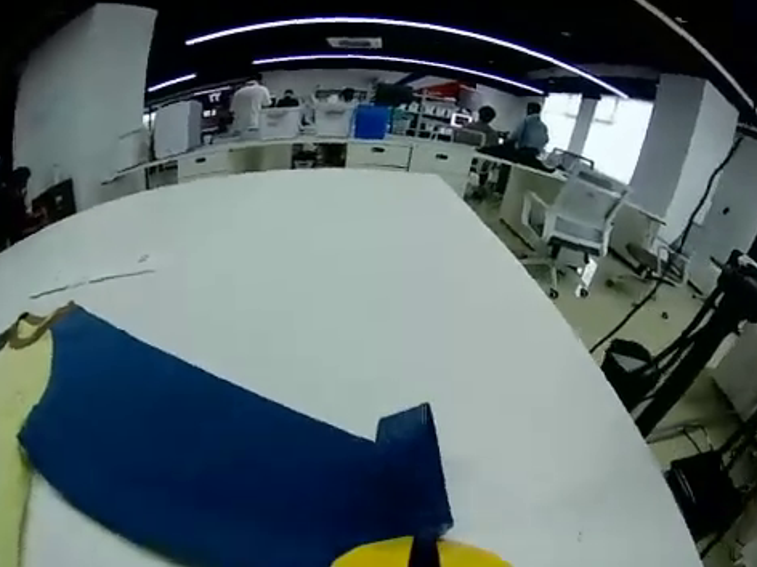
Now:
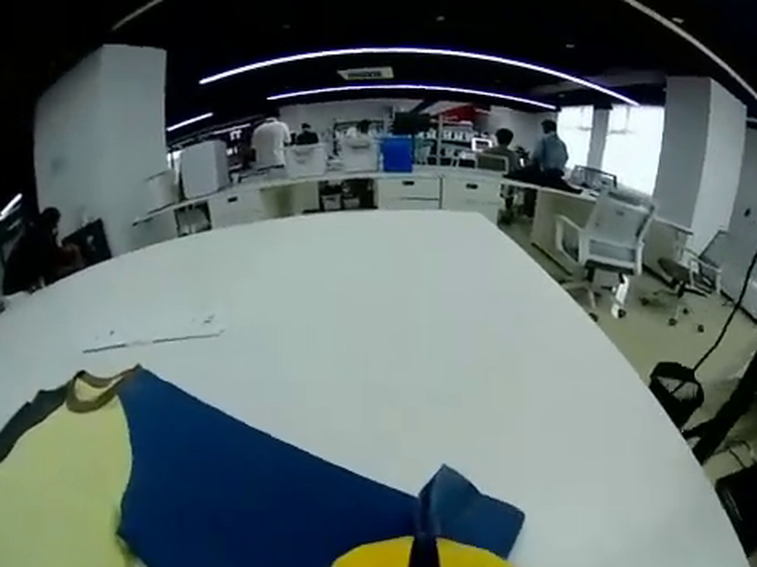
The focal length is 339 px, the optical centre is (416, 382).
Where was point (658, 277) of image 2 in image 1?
[624, 262]
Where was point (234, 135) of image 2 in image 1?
[214, 97]
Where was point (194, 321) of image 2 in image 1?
[138, 261]
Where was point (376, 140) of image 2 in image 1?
[352, 106]
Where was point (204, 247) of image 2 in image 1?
[166, 199]
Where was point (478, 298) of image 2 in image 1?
[408, 243]
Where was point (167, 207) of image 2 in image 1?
[137, 166]
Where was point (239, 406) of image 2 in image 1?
[158, 328]
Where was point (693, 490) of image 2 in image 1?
[616, 438]
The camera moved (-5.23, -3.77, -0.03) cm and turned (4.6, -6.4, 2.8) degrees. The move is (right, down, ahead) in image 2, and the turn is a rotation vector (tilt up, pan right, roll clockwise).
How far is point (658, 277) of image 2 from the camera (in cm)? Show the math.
Same point in image 1: (624, 262)
Lens distortion: too large to triangulate
Depth ≈ 293.0 cm
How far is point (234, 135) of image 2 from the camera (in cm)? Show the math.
Same point in image 1: (214, 97)
Lens distortion: too large to triangulate
Depth ≈ 333.9 cm
